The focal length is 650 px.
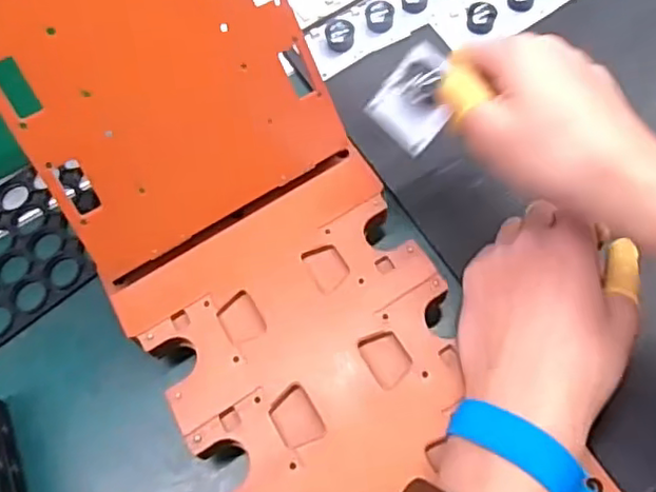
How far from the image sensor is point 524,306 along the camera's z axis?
0.325 m

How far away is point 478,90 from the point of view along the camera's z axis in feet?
1.022

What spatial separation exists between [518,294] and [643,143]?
0.308 ft

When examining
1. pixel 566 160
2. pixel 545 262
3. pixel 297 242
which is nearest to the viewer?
pixel 566 160

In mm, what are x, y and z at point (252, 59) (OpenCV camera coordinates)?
(-43, -107, 355)

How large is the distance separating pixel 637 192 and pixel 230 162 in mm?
213

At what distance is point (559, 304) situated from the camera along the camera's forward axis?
320 millimetres

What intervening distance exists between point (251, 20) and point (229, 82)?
1.46 inches

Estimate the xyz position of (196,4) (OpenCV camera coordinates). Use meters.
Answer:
(-0.071, -0.131, 0.333)

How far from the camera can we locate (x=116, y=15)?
1.053 ft

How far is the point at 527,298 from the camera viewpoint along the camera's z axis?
326 millimetres

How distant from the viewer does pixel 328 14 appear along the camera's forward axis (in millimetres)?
491

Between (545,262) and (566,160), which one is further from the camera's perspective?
(545,262)

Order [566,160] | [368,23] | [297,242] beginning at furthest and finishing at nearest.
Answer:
[368,23], [297,242], [566,160]

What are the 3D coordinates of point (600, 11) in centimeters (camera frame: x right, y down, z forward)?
(20.9, -18.1, 47.2)

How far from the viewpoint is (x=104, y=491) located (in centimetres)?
37.4

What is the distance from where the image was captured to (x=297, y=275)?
38.1 centimetres

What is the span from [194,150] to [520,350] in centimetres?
19.9

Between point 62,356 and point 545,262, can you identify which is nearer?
point 545,262

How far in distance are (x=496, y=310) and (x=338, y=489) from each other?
115 mm

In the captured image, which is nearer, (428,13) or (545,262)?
(545,262)

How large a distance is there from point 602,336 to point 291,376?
0.513 ft

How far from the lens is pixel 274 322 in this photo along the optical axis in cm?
37.2
